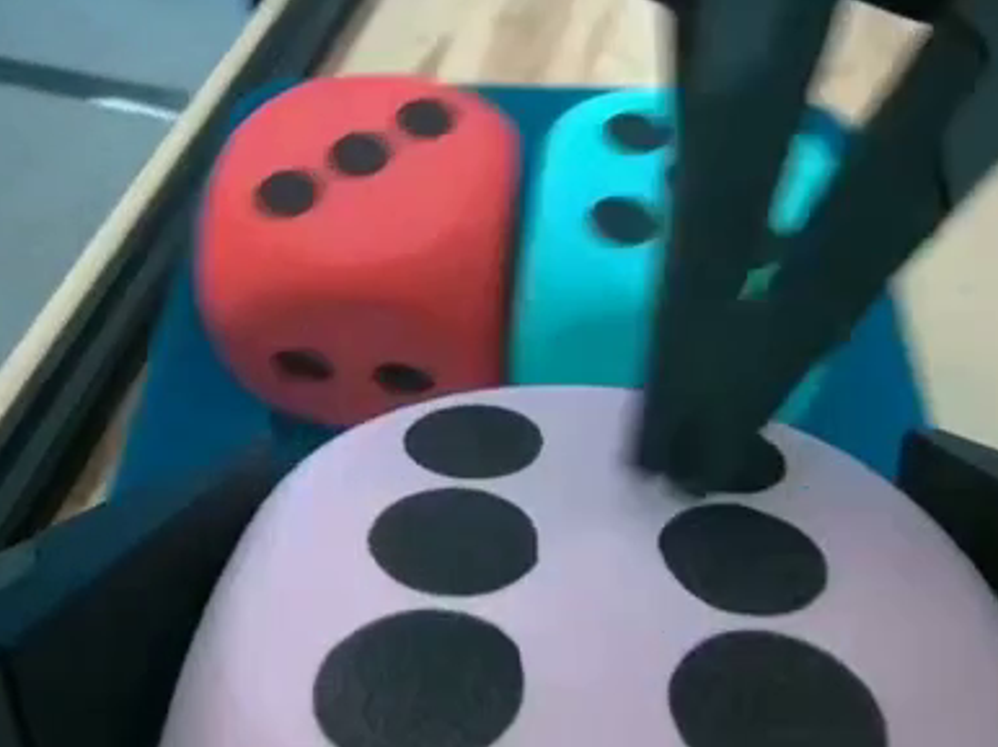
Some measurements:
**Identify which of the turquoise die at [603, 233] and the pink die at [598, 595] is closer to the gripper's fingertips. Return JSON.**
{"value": "pink die"}

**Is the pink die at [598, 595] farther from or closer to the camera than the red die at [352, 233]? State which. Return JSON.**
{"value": "closer"}

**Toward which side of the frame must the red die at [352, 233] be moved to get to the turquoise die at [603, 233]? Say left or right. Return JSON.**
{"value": "right"}

